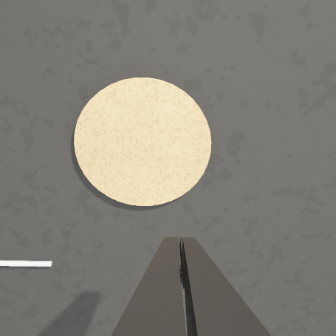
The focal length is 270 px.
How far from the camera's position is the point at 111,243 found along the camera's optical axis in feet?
0.670

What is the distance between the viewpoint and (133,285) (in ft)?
0.735

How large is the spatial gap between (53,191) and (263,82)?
0.152 m

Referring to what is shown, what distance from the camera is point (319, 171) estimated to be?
18.2cm

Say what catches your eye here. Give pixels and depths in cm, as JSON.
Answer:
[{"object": "hex key", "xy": [5, 263], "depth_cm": 20.5}, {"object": "coaster", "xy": [142, 142], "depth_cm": 16.5}]

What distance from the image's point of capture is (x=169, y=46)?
145 millimetres

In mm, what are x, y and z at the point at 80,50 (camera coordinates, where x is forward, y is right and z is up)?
(144, -48, 65)

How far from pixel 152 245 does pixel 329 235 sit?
0.439 feet

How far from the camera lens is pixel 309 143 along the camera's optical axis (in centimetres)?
17.3

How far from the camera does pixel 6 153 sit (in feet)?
0.557

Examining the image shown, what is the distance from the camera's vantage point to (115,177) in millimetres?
175

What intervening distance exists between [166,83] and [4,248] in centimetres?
17.2

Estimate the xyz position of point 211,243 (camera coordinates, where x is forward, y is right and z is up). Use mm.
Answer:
(207, 33, -58)

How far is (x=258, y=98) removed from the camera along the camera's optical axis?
0.522ft
